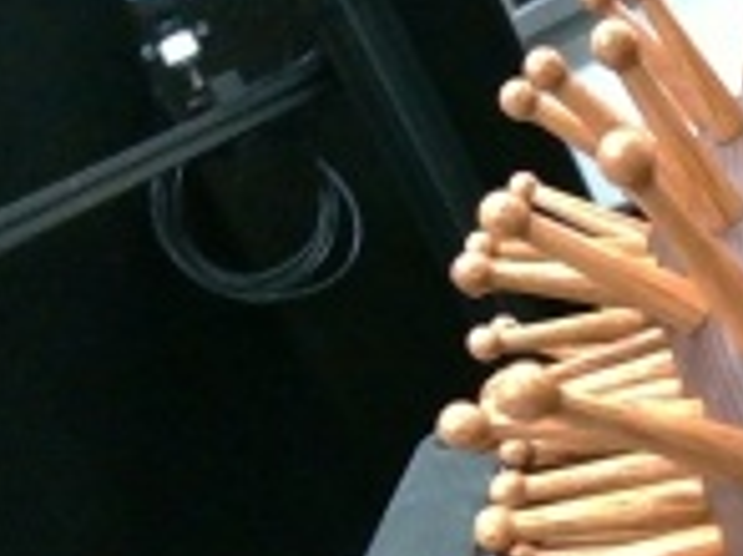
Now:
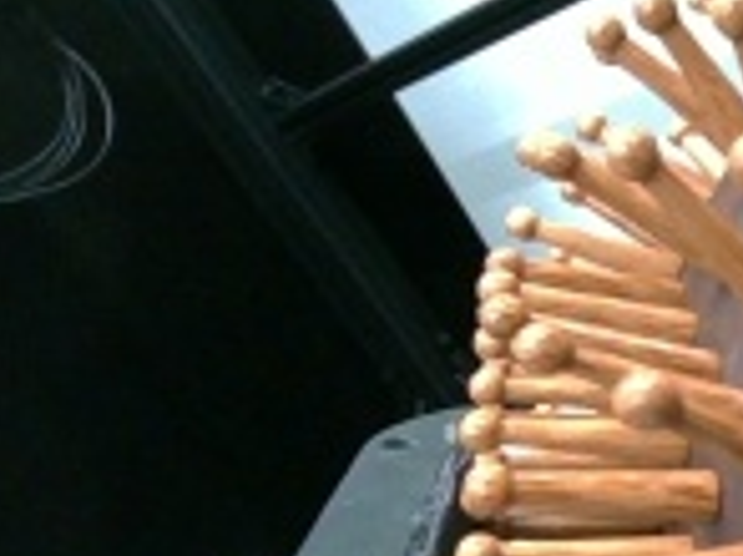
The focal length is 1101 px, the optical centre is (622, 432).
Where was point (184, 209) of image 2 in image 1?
[405, 319]
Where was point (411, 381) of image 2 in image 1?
hidden
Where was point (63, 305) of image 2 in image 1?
[292, 394]
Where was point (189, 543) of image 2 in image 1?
out of view
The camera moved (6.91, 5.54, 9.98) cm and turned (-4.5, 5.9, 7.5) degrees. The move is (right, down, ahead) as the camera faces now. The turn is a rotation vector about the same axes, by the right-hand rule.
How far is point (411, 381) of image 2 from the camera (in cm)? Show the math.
In image 1: hidden, so can't triangulate
Depth by eye ~ 153.9 cm
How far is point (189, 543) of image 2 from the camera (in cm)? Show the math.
In image 1: out of view, so can't triangulate
Depth by eye ~ 139.1 cm
